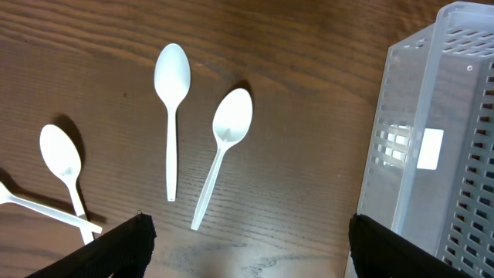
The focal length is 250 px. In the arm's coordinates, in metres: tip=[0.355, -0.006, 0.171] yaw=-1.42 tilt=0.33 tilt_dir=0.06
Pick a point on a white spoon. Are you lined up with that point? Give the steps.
White spoon: pixel (59, 150)
Going straight down, the gripper lands at: (243, 149)
Offset right in the image ≈ -0.194 m
Offset up in the image ≈ -0.001 m
Image right, in the arm's axes = (cos(yaw), sin(yaw)) = (cos(-1.42), sin(-1.42)) = (0.150, -0.989)
Image up, in the arm's axes = (-sin(yaw), cos(yaw)) = (0.989, 0.150)
Move = offset right * image right + offset up * image up = -0.194 * (0.150, -0.989) + (-0.001) * (0.989, 0.150) = (-0.030, 0.192) m
Target = tip + move = (0.355, -0.006) + (-0.030, 0.192) = (0.325, 0.186) m
Distance to move = sqrt((-0.030)^2 + 0.192^2) = 0.194 m
Lined up (within 0.02 m)? 0.194 >= 0.02, so no
